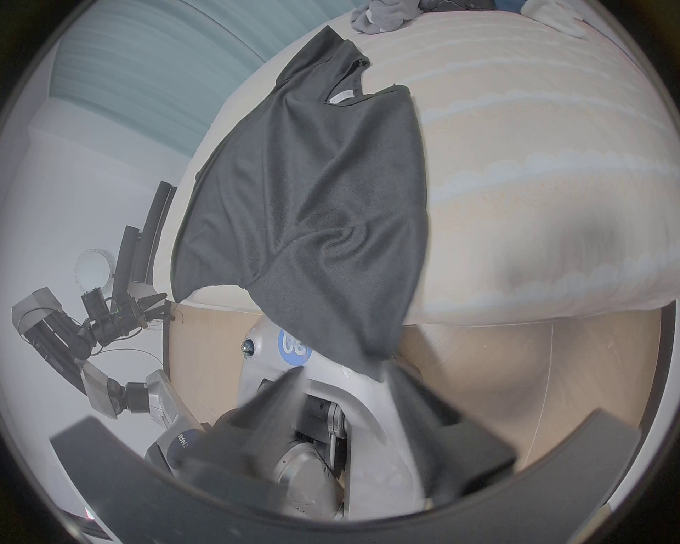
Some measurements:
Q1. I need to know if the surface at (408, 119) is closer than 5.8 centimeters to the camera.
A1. no

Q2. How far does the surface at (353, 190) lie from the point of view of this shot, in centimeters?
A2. That's 13.1 centimeters.

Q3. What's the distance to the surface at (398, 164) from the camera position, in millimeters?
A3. Around 118 millimeters.

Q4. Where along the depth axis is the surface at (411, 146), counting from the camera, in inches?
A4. I'd estimate 4.5 inches.

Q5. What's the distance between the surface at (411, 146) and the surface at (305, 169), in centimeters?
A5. Just about 10.2 centimeters.

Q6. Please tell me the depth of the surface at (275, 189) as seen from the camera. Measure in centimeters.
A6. Approximately 18.0 centimeters.

